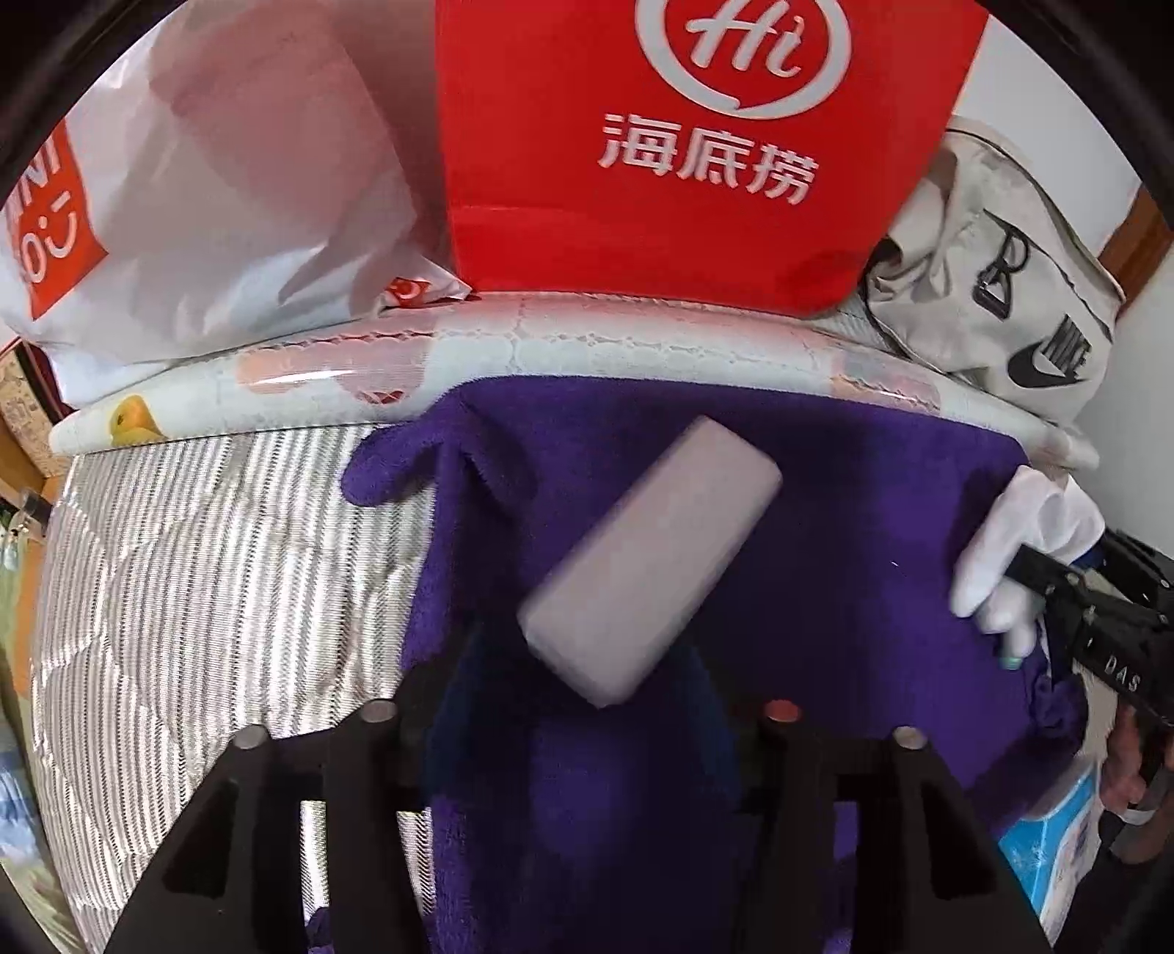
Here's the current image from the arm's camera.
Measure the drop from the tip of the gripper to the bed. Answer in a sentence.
The tool tip's height over the bed is 2.3 cm.

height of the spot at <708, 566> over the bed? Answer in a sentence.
Relative to the bed, the height of the spot at <708, 566> is 5.6 cm.

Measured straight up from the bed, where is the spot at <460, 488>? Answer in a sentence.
Relative to the bed, the height of the spot at <460, 488> is 3.6 cm.

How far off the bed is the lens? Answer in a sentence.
The lens's height over the bed is 15.6 cm.

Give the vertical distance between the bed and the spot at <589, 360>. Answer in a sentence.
The spot at <589, 360> is 3.9 cm above the bed.

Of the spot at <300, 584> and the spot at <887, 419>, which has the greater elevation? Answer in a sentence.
The one that's higher is the spot at <887, 419>.

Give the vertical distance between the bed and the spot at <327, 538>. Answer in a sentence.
Measured up from the bed, the spot at <327, 538> is at 0.0 cm.

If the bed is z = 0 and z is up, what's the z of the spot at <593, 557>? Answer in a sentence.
Relative to the bed, the height of the spot at <593, 557> is 5.6 cm.

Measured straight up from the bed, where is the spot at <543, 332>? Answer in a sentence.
Relative to the bed, the height of the spot at <543, 332> is 3.9 cm.

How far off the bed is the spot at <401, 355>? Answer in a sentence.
Measured up from the bed, the spot at <401, 355> is at 3.7 cm.

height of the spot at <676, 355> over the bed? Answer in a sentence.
Relative to the bed, the height of the spot at <676, 355> is 3.9 cm.

